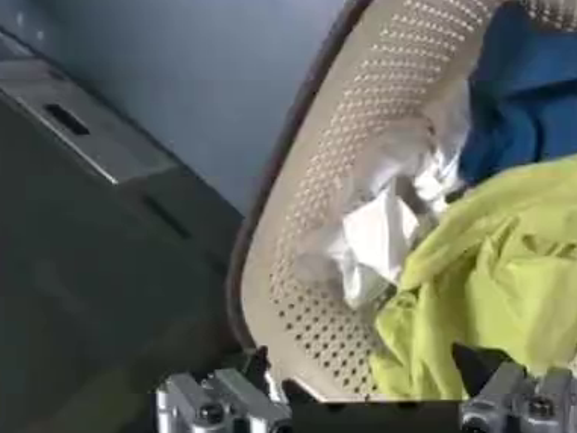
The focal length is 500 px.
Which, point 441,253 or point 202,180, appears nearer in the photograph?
point 441,253

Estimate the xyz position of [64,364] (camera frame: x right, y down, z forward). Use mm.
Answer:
(-187, 125, 435)

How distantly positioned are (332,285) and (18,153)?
0.37 m

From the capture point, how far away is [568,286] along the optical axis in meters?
0.36

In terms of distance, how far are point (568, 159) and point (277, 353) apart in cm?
29.6

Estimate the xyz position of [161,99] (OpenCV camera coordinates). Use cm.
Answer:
(-16.3, -15.2, 68.4)

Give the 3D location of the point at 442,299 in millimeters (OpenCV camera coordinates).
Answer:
(137, 73, 427)

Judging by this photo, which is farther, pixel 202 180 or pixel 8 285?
pixel 202 180

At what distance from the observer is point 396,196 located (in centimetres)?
43.0

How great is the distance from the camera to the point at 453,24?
1.343ft

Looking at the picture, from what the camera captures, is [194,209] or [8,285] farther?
[194,209]

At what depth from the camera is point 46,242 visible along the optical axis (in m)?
0.51

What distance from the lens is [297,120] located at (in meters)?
0.35

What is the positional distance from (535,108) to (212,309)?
375 mm

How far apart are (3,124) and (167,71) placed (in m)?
0.19

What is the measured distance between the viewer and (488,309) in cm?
40.6

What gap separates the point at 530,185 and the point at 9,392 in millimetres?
442

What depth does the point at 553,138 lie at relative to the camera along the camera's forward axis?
410 mm

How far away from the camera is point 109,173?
61.4cm

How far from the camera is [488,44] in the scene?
1.347 ft

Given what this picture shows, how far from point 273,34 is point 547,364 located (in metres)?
0.43
